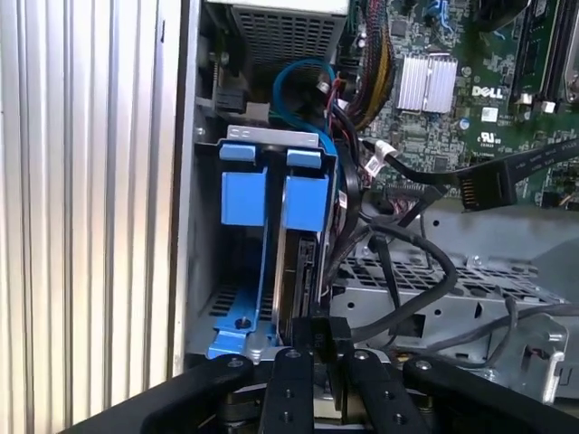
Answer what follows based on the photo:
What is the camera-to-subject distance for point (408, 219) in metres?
0.30

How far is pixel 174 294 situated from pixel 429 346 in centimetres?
17.1

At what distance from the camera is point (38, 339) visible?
1.151 feet

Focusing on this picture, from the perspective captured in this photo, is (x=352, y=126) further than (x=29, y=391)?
No

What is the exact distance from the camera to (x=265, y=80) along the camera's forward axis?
0.776 ft

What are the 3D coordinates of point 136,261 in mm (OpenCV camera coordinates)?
(-148, 39, 341)

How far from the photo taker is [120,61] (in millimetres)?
314

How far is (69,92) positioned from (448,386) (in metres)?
0.36

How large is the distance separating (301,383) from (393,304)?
164 millimetres

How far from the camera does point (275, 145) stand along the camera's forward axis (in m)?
0.17

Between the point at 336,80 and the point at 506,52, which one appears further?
the point at 506,52

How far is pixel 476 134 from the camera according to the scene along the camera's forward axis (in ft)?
0.99

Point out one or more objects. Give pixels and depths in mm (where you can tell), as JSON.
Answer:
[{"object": "small black wire connector", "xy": [327, 333]}, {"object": "blue cable", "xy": [278, 91]}, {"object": "disk", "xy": [298, 271], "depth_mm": 187}]

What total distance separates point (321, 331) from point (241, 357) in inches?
1.93

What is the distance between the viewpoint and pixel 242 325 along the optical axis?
8.45 inches

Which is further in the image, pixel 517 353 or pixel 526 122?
pixel 526 122

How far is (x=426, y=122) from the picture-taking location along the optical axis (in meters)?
0.30

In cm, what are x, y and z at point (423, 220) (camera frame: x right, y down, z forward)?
(12.3, -0.1, 32.8)
